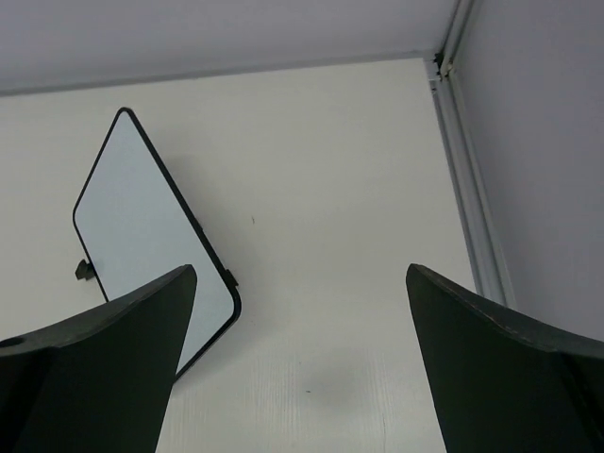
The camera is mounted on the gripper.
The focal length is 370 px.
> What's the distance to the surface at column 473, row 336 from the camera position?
~9.3 cm.
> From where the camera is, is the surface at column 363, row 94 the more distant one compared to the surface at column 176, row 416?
Yes.
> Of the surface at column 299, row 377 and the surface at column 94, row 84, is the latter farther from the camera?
Yes.
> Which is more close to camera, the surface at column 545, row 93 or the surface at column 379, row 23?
The surface at column 545, row 93.
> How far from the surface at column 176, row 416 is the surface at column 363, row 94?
~54.5 cm.
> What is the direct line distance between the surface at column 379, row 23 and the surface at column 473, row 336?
~66.6 cm.
